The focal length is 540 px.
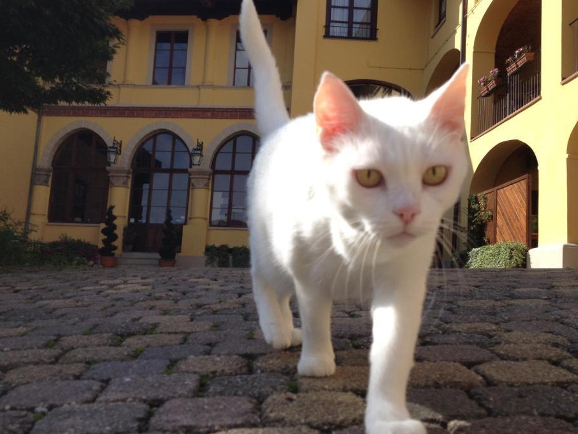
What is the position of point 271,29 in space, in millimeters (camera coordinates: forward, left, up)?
(17516, 584, 6098)

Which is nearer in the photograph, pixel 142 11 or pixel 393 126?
pixel 393 126

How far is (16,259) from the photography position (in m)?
9.92

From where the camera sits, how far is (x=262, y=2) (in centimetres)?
1696

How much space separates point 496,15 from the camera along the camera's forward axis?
1237 centimetres

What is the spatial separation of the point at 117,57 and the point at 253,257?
16420 millimetres

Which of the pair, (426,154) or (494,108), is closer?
(426,154)

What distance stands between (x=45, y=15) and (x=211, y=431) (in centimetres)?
912

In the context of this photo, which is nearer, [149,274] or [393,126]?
[393,126]

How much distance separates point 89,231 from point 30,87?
7.91m

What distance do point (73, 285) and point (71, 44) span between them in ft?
17.1

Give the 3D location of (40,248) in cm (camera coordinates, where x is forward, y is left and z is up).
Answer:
(1266, 581, -74)

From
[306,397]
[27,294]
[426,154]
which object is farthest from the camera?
[27,294]

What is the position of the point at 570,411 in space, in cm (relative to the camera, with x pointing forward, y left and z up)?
(188, -97, -67)

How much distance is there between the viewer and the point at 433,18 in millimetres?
16001

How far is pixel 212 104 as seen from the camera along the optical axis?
17079mm

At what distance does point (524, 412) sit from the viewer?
1879mm

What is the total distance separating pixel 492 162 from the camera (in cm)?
1296

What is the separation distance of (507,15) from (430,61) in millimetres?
3205

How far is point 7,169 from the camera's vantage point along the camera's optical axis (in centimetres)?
1634

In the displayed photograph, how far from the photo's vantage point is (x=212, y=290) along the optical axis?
547 cm

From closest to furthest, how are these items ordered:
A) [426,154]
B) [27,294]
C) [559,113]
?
1. [426,154]
2. [27,294]
3. [559,113]

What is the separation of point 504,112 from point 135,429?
12496 millimetres
